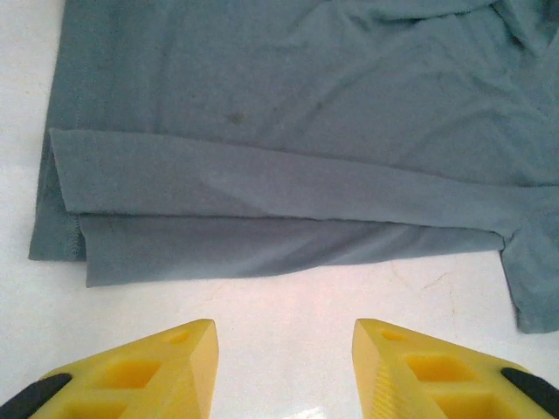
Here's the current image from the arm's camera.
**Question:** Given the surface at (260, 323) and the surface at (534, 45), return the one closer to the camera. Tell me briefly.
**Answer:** I'd say the surface at (260, 323).

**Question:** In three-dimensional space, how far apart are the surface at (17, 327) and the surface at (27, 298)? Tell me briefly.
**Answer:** Estimated: 0.6 inches.

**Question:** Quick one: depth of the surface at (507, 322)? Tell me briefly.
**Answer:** Its depth is about 13.8 inches.

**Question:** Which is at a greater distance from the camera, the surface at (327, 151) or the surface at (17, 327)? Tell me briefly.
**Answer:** That would be the surface at (327, 151).

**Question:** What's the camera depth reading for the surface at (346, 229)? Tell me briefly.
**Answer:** Its depth is about 10.8 inches.

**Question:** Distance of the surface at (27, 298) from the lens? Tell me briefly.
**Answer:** About 7.0 inches.

